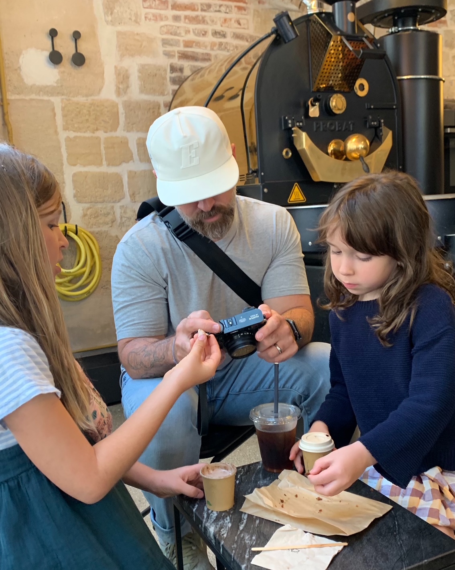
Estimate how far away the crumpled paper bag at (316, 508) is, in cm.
105.4
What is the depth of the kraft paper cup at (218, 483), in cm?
108.2
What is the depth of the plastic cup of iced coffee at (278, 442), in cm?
127.0
